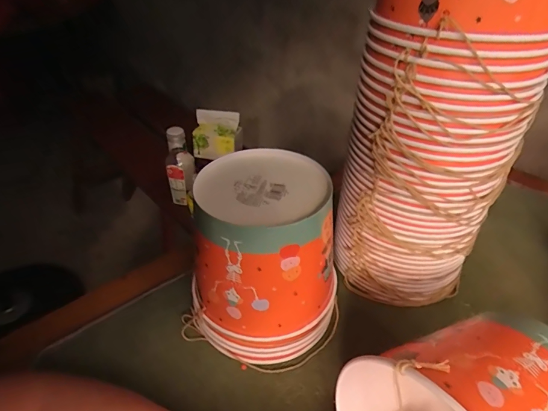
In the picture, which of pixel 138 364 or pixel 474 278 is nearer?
pixel 138 364

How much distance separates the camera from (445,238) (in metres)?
0.38

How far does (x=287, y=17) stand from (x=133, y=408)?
1046 mm

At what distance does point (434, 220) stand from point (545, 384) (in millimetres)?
169

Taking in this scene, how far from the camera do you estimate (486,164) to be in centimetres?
33.4

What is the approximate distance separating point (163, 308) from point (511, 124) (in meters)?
0.40

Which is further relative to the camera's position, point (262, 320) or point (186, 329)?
point (186, 329)

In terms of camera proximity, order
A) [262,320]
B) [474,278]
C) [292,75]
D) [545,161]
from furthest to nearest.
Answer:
[292,75]
[545,161]
[474,278]
[262,320]

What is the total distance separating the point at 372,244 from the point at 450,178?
0.372ft

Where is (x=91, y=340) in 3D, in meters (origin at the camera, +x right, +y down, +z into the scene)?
(-0.196, 0.145, 0.390)

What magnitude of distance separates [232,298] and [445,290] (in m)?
0.27

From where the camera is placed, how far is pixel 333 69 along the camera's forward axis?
1.15m

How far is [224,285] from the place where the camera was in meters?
0.34

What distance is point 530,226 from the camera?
1.811ft

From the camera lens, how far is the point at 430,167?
0.33 metres

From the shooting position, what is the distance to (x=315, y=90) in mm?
1200

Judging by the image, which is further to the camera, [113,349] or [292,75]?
[292,75]

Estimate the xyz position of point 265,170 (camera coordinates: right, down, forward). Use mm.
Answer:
(-9, -36, 369)

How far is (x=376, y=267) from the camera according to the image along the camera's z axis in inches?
16.81

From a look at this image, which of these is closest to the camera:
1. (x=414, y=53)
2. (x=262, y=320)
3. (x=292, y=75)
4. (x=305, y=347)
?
(x=414, y=53)

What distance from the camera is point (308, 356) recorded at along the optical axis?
0.39m

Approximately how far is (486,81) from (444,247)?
0.582 ft

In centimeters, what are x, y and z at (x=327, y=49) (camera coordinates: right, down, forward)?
(16.1, -47.2, 109.8)
